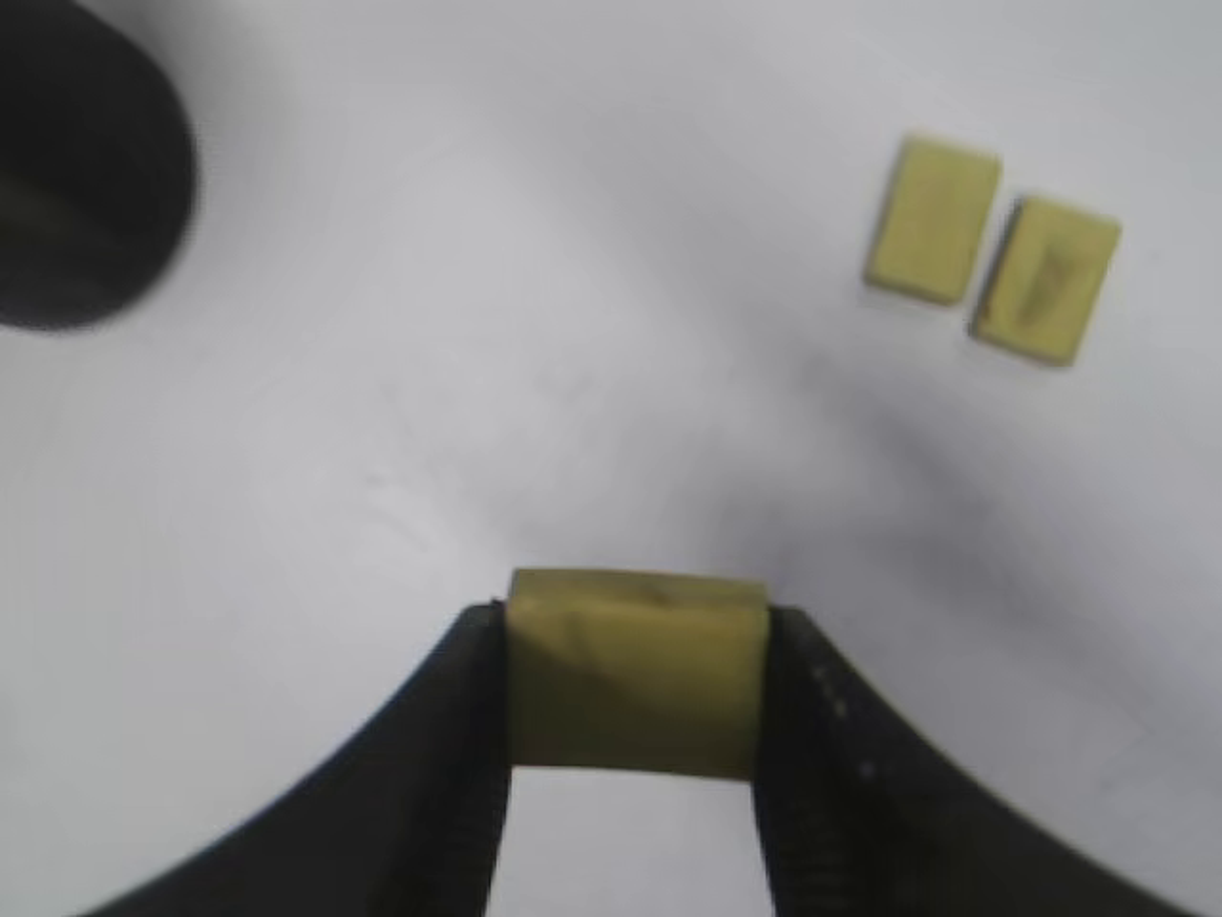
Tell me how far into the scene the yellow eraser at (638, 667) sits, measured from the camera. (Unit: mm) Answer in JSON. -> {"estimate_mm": 108}
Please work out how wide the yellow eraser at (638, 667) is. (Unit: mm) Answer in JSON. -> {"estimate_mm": 29}
